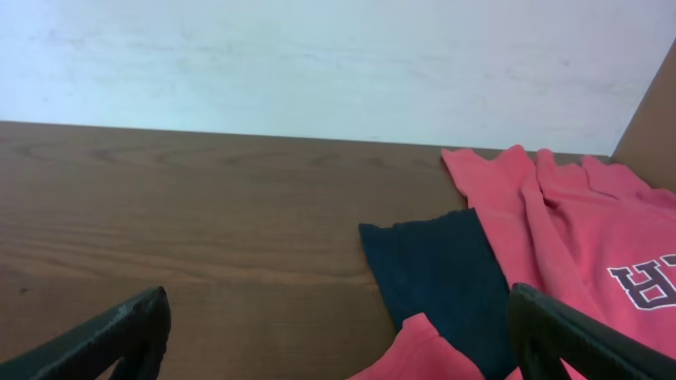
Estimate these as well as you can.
In the pointing direction, the distance still to close between the jaws and the dark blue cloth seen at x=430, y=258 is 9 inches.
To center on the dark blue cloth, the arm must translate right.
